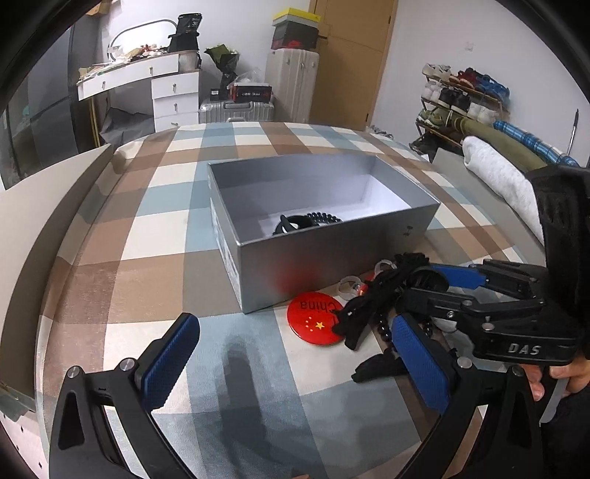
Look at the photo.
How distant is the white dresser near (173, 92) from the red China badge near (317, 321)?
about 169.1 cm
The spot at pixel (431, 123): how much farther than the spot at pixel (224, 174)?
about 105.5 cm
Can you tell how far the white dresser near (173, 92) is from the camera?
about 109.2 cm
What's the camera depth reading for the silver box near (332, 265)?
about 15.4 cm
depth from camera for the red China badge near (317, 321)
about 14.4 cm
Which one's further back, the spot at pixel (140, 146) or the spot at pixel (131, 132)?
the spot at pixel (131, 132)
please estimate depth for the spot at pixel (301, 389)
about 11.7 cm
